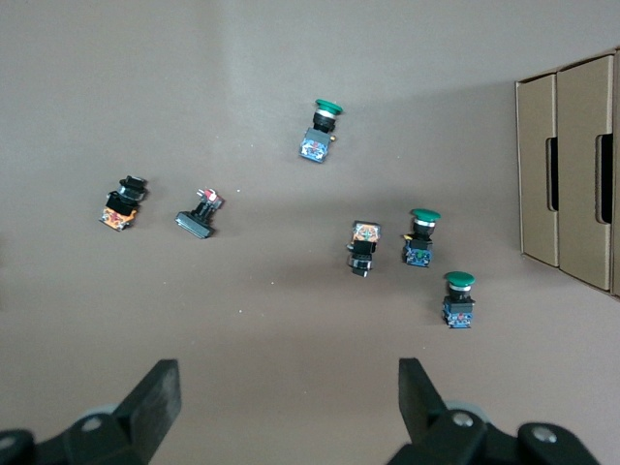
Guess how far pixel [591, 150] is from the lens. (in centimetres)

38.0 centimetres

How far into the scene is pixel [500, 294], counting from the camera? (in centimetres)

56.2 centimetres

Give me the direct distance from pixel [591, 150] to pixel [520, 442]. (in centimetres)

39.2 centimetres

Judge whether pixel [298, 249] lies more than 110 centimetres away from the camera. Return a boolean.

False

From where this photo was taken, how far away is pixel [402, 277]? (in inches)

22.0 inches

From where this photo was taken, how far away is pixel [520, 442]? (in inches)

3.8 inches

